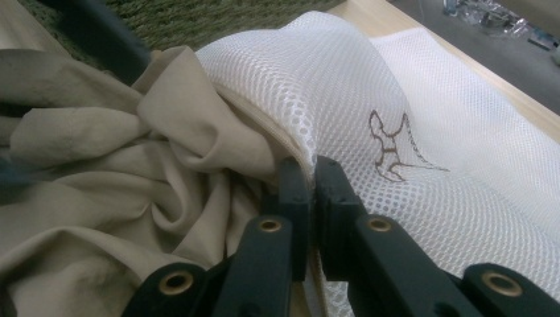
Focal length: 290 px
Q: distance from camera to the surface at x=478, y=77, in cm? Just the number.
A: 34.8
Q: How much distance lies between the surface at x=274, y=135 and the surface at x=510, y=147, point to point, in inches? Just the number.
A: 12.8
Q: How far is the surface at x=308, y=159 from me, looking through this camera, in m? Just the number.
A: 0.102
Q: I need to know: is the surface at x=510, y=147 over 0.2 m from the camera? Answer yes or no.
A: yes
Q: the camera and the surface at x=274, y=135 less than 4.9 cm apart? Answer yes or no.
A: no
